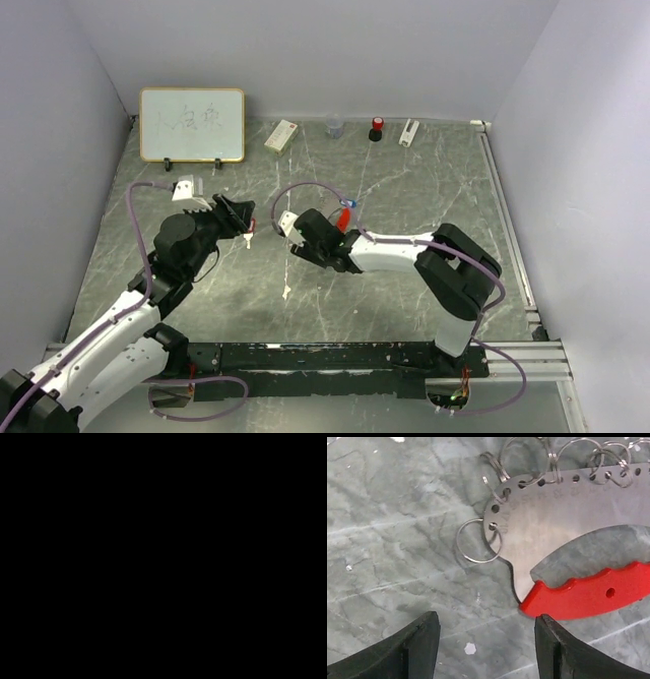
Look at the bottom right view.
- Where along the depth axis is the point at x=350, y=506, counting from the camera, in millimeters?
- Around 130 millimeters.
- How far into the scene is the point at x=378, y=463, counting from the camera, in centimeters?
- Around 12.9 centimeters.
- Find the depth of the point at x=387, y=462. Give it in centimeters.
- Around 13.1 centimeters.
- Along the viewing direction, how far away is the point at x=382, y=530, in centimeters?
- Around 13.6 centimeters.
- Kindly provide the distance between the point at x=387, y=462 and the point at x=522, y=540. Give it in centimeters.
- Around 7.3 centimeters.
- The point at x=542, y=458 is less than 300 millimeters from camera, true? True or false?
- True.
